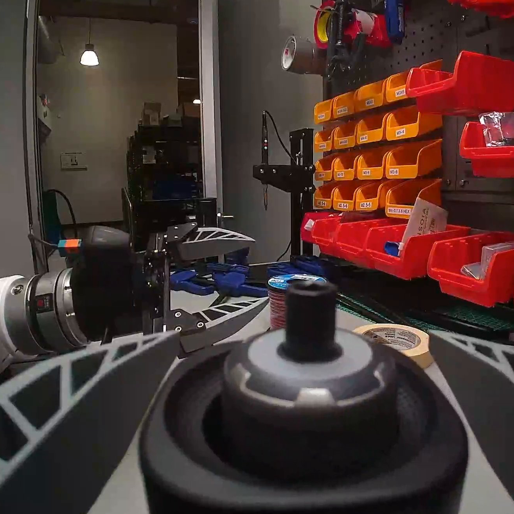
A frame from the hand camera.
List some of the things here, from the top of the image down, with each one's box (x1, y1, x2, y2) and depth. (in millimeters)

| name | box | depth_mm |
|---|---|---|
| yellow plastic bin | [384, 106, 443, 141] | 780 |
| yellow plastic bin | [356, 113, 388, 145] | 849 |
| yellow plastic bin | [332, 121, 357, 150] | 936 |
| yellow plastic bin | [384, 139, 442, 179] | 691 |
| yellow plastic bin | [356, 149, 387, 180] | 857 |
| yellow plastic bin | [385, 178, 441, 219] | 777 |
| yellow plastic bin | [354, 180, 399, 212] | 849 |
| red plastic bin | [366, 224, 469, 280] | 596 |
| masking tape roll | [354, 323, 433, 368] | 526 |

